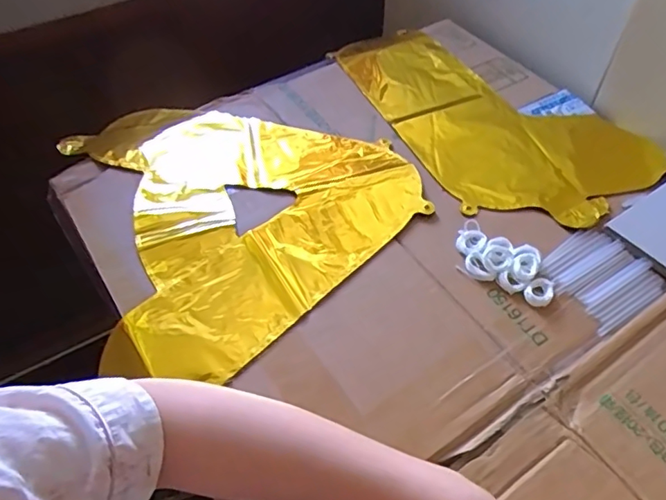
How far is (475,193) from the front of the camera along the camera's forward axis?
56.0 centimetres

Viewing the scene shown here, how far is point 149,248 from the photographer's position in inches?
20.70

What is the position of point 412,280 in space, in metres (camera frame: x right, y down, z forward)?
(0.072, 0.028, 0.499)

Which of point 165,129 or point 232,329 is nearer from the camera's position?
point 232,329

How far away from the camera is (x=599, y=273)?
1.648 feet

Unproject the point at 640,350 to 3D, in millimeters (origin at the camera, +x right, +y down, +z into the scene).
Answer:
(256, 84, 456)

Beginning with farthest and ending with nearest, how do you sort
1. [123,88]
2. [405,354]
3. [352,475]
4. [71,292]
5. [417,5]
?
[123,88], [417,5], [71,292], [405,354], [352,475]

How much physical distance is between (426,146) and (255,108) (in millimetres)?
214

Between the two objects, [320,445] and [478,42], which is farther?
[478,42]

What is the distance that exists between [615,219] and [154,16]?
0.814m

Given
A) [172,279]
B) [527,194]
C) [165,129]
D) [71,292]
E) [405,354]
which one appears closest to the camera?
[405,354]

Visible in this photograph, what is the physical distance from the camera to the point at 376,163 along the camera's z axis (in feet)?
1.921

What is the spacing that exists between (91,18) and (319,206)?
62.6 centimetres

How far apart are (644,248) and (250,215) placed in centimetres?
38.2

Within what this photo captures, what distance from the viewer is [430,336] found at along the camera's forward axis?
46.2cm

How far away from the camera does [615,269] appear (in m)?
0.506

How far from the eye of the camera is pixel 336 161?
59.6 cm

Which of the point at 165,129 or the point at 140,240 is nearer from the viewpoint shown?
the point at 140,240

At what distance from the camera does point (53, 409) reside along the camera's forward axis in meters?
0.298

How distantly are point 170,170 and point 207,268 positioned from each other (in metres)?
0.151

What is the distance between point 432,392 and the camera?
1.418 feet

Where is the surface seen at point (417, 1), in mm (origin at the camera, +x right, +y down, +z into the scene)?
(156, -458, 1005)

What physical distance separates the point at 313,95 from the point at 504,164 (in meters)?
0.254
